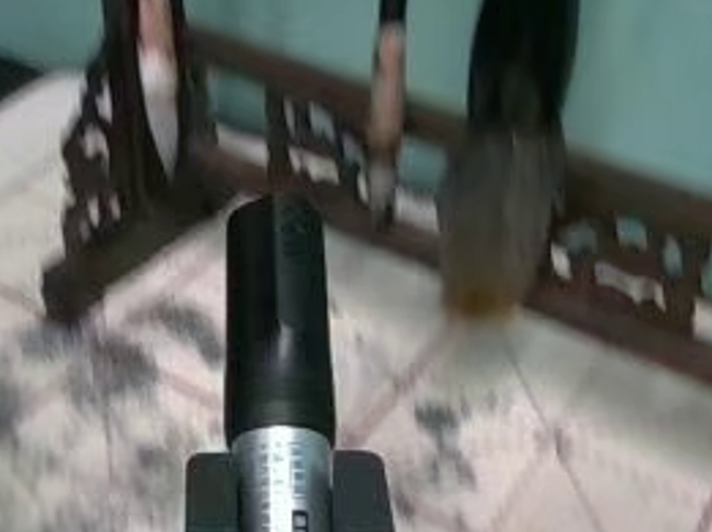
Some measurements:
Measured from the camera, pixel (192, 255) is 0.423 m away.
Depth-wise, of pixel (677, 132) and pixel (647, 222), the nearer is pixel (647, 222).
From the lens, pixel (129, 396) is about 0.364 m away.
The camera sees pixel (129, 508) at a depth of 0.329 m.
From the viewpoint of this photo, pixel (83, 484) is 0.335 m away.
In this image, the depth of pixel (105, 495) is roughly 0.333 m.
